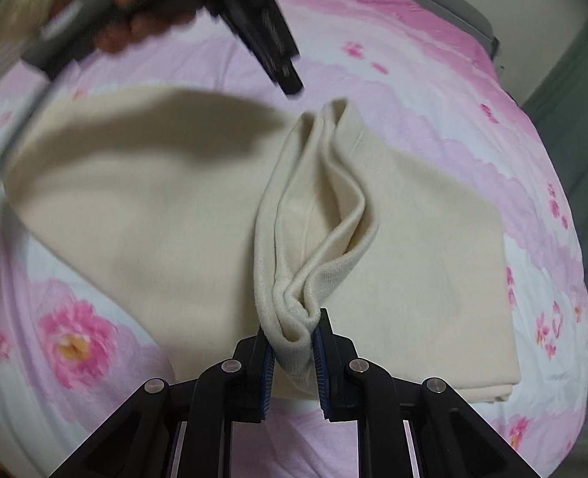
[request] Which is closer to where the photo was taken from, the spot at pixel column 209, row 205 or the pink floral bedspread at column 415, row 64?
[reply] The spot at pixel column 209, row 205
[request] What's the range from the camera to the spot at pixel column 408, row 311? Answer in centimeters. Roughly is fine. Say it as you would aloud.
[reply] Nineteen centimetres
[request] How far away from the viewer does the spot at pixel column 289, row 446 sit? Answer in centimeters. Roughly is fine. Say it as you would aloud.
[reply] Fifteen centimetres
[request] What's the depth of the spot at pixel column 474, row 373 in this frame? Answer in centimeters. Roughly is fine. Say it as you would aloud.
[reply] Eighteen centimetres
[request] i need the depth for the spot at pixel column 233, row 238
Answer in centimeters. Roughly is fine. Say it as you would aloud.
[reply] Nineteen centimetres
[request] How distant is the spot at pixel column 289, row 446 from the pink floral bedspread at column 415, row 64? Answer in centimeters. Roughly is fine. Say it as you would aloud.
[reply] Sixty-five centimetres
